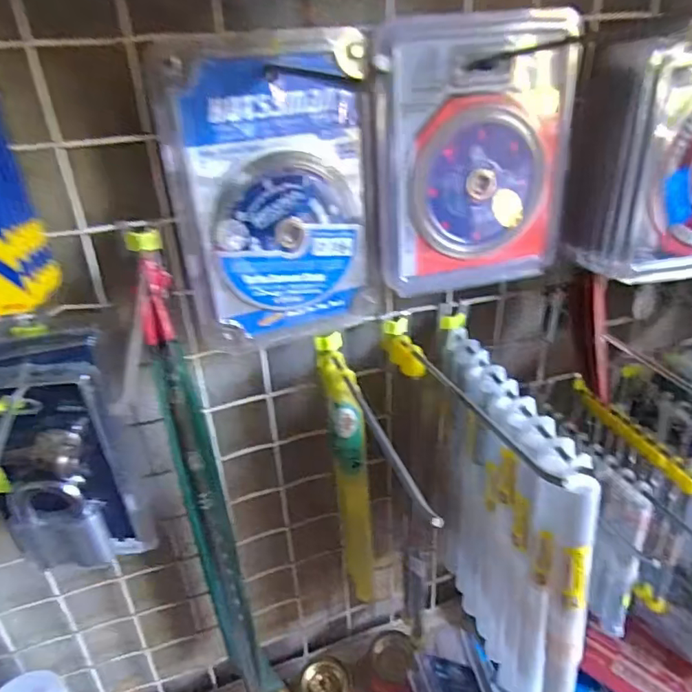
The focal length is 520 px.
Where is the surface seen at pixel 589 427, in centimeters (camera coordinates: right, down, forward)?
(25.0, 8.4, 53.0)

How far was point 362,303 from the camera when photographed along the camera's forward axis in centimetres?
40.2

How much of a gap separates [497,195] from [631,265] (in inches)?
4.73

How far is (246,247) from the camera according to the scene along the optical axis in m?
0.340

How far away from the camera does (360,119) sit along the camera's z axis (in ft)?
1.118

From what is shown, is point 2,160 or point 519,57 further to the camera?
point 519,57

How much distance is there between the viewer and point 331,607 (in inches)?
24.37

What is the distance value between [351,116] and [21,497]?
31.5 cm

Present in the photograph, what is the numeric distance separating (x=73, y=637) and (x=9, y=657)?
0.050 m

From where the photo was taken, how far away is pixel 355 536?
0.459m

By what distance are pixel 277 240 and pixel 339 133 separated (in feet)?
0.266

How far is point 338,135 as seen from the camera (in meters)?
0.342

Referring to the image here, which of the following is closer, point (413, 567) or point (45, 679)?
point (45, 679)

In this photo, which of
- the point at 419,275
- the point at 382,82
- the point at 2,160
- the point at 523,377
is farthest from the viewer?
the point at 523,377

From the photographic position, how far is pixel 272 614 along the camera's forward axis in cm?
58.3

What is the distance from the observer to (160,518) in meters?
0.442

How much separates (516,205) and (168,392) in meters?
0.280

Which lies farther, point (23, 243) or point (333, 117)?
point (333, 117)

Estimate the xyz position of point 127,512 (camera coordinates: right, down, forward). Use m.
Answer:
(-0.146, 0.111, 0.345)

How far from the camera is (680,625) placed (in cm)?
54.3

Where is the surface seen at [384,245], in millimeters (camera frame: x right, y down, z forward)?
(28, -73, 377)

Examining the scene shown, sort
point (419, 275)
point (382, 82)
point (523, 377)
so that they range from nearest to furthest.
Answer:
point (382, 82), point (419, 275), point (523, 377)

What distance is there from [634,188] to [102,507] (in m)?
0.428
